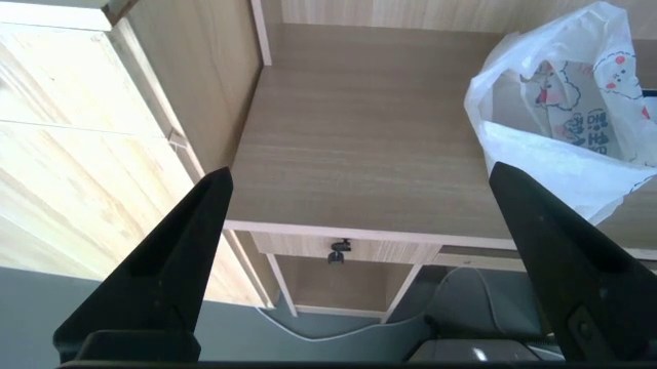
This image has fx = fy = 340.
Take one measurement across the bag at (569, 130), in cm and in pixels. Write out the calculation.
True size ≈ 27.5 cm
Endpoints: (534, 30), (602, 220)
Apparent size = sqrt((602 - 534)^2 + (220 - 30)^2) = 202 px
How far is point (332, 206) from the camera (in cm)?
46.5
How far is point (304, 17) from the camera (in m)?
0.693
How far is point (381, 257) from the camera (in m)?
0.562
